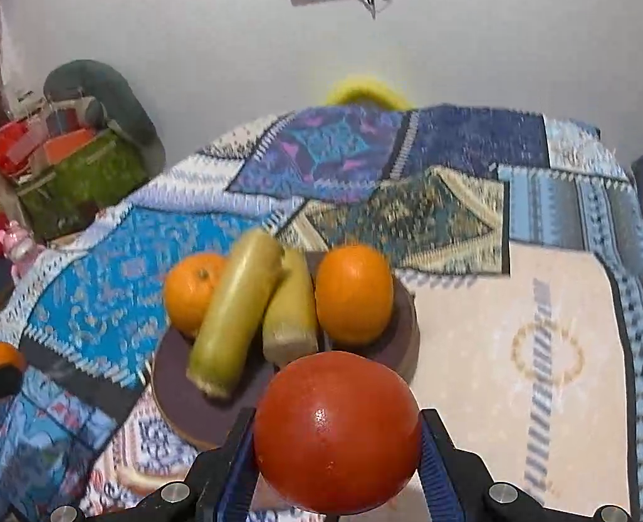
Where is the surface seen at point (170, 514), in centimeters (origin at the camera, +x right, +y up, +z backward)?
(-3.1, -4.9, -6.1)

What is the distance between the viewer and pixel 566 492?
0.148 metres

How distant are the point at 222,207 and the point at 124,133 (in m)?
1.262

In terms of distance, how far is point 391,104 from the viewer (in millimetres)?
1235

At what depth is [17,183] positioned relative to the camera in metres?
1.253

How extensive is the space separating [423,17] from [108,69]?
46.57 inches

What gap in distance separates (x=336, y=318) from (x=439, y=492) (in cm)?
15.6

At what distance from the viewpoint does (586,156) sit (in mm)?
404

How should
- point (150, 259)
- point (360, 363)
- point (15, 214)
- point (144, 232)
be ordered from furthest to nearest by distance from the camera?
point (15, 214), point (144, 232), point (150, 259), point (360, 363)

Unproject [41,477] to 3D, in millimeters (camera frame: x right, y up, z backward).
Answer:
(-225, -156, -208)

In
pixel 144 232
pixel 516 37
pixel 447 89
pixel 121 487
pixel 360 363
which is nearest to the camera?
pixel 360 363

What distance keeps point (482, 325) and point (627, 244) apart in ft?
0.743

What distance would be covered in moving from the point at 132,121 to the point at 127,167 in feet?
0.679

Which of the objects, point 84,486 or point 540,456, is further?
point 84,486

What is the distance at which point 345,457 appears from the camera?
0.282 ft

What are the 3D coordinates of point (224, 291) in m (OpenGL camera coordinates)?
(-0.065, -0.019, -0.251)

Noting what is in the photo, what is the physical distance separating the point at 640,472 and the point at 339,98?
1318mm

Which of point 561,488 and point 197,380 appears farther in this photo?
point 197,380

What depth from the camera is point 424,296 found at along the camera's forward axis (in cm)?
29.3

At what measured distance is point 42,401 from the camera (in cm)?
26.7

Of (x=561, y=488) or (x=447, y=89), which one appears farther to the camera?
(x=447, y=89)

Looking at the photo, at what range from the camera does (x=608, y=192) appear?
36.1cm

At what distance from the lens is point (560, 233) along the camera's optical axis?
1.137ft
